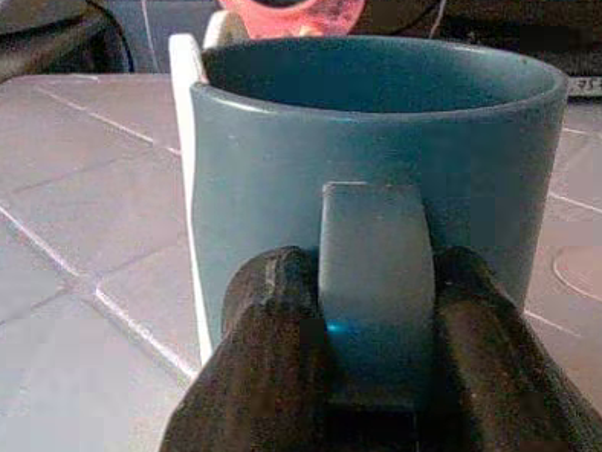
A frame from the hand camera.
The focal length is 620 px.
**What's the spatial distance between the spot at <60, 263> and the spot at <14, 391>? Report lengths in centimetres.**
About 8 centimetres

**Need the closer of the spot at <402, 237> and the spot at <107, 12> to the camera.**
The spot at <402, 237>

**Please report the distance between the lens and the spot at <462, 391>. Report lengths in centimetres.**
About 6 centimetres

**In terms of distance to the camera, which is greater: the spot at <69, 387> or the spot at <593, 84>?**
The spot at <593, 84>

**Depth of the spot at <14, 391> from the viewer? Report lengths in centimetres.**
About 18 centimetres

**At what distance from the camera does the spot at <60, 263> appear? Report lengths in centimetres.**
About 25 centimetres

